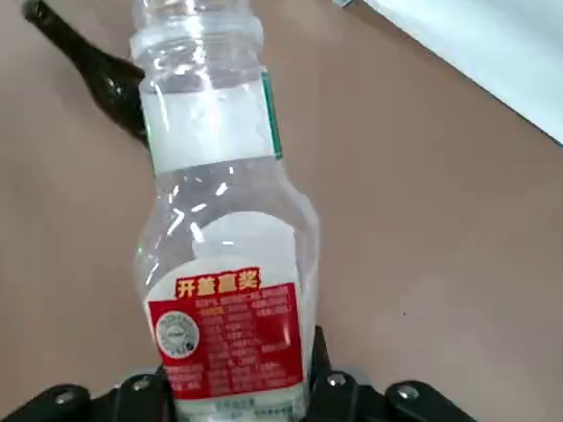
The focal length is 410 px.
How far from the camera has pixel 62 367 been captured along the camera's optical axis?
61.6 cm

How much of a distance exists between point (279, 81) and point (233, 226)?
1.957 ft

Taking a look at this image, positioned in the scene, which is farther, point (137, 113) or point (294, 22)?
point (294, 22)

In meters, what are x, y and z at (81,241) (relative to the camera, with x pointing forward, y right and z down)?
(0.672, -0.334, 0.051)

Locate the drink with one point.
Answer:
(218, 229)

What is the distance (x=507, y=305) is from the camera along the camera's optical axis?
1.631 ft

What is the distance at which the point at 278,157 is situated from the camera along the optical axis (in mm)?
123

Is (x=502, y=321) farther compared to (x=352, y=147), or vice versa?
(x=352, y=147)

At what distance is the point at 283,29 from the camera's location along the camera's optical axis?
69.6 cm

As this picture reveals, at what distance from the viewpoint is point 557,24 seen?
0.59 meters

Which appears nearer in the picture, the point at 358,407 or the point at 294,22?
the point at 358,407

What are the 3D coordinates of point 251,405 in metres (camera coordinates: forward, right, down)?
(0.114, -0.009, 0.055)

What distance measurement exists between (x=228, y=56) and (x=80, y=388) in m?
0.10

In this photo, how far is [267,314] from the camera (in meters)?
0.11

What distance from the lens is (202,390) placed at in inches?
4.46

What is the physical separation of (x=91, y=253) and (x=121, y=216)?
3.02 inches

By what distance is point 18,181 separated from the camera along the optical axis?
74.4 centimetres

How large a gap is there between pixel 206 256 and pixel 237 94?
0.155ft
